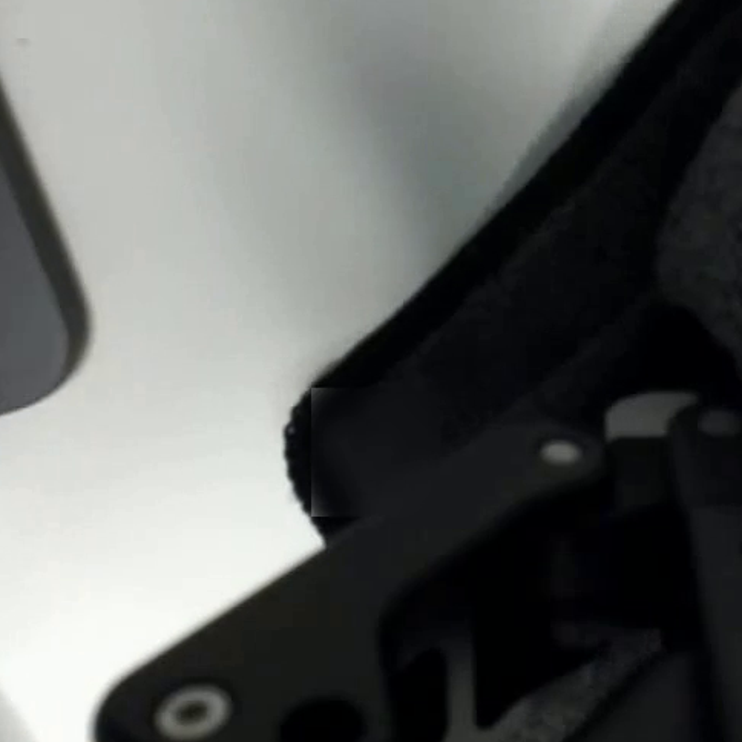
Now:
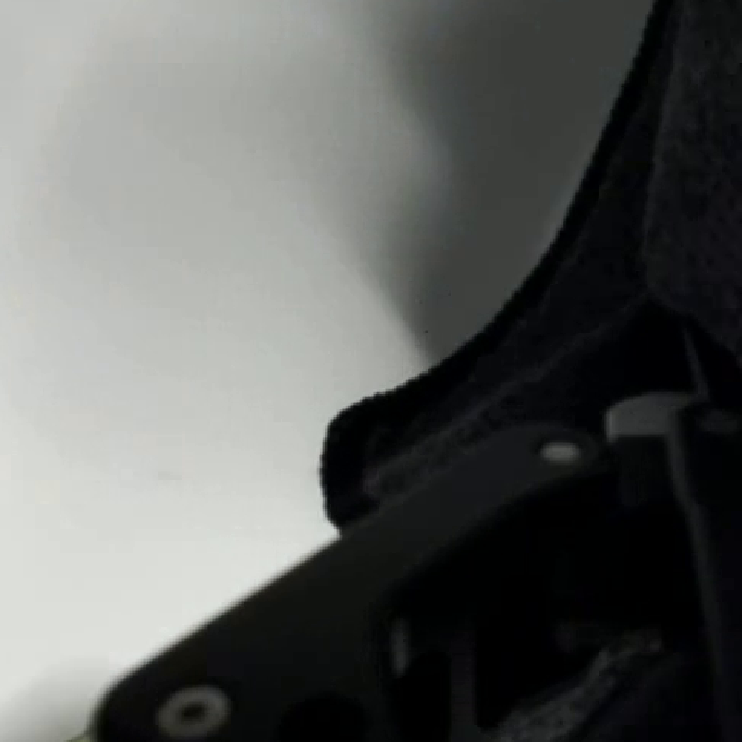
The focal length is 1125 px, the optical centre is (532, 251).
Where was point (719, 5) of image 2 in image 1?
moved
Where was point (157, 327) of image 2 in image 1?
out of view
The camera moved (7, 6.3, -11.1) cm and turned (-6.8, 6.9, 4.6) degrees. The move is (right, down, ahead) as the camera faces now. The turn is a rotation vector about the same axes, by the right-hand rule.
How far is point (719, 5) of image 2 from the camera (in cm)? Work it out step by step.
In image 1: it moved, so can't triangulate
Depth by eye: about 14.0 cm
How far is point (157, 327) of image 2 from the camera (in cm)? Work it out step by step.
In image 1: out of view, so can't triangulate
Depth by eye: about 31.5 cm
